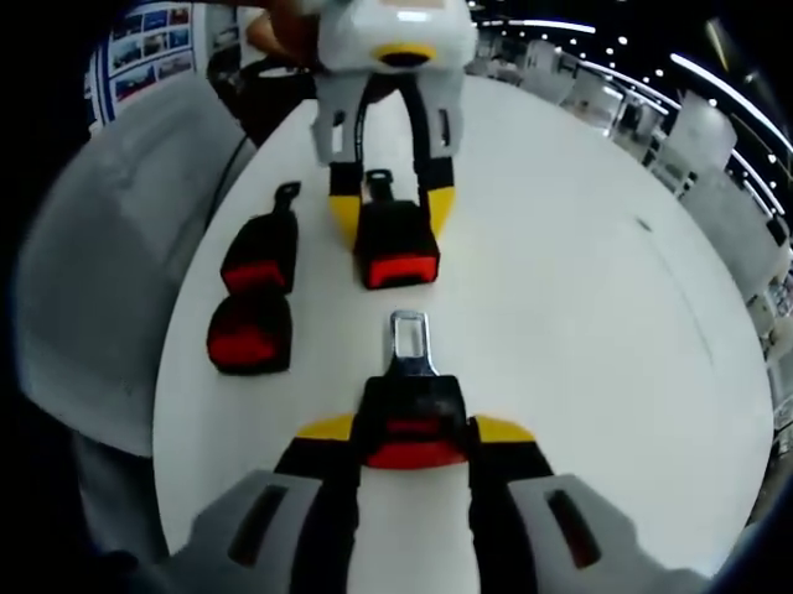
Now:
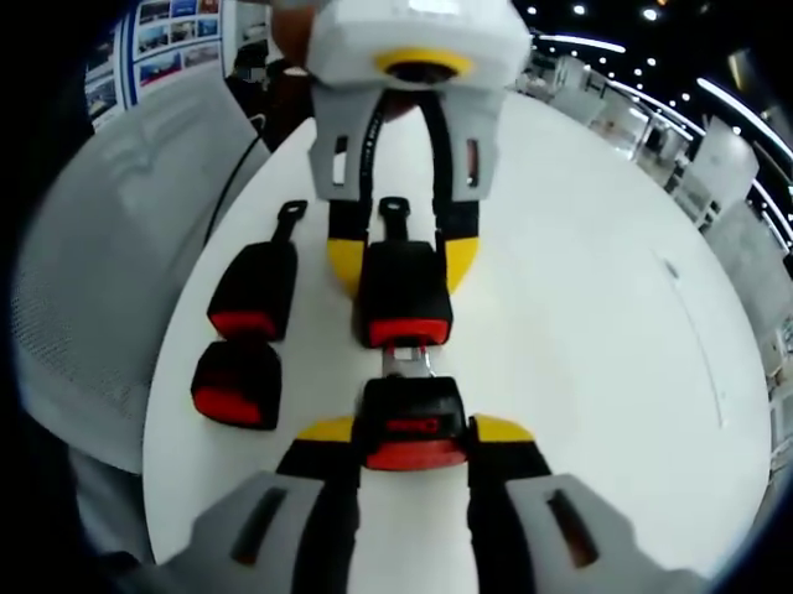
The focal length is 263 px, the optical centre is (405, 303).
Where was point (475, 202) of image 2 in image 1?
[448, 158]
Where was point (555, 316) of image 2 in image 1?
[534, 258]
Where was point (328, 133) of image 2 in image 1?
[329, 110]
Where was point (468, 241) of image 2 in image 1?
[446, 190]
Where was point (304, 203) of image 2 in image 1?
[297, 184]
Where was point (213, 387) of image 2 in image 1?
[228, 336]
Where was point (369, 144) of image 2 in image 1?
[361, 117]
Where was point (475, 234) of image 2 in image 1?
[451, 184]
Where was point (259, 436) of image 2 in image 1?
[273, 379]
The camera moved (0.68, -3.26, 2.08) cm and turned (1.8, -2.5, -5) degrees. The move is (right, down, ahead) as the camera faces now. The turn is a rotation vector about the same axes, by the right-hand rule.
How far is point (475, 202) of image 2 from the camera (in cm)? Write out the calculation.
Same point in image 1: (448, 158)
Lens distortion: too large to triangulate
Depth by eye: about 13.3 cm
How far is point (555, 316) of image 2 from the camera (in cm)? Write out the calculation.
Same point in image 1: (534, 258)
Lens distortion: too large to triangulate
Depth by eye: about 18.2 cm
